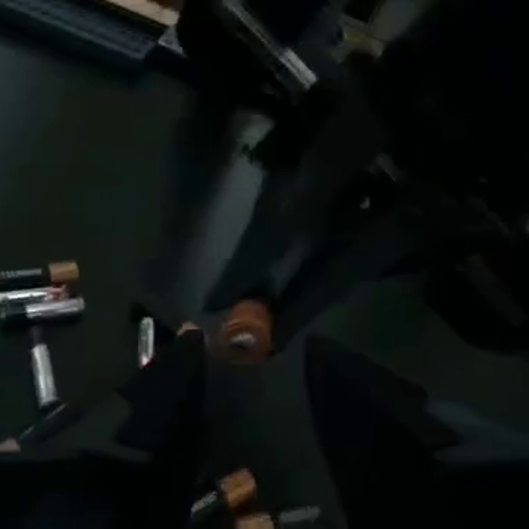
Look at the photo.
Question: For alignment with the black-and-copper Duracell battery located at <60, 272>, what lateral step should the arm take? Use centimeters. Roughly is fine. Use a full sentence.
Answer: The horizontal offset in the image from the tool tip to the black-and-copper Duracell battery located at <60, 272> is 9 cm left.

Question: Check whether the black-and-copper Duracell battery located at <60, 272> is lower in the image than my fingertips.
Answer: No.

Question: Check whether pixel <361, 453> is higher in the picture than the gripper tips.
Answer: No.

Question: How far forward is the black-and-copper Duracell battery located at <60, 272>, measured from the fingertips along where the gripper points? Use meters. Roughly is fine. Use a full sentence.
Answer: Looking down the gripper's axis, the fingertips are behind the black-and-copper Duracell battery located at <60, 272> by 0.16 m.

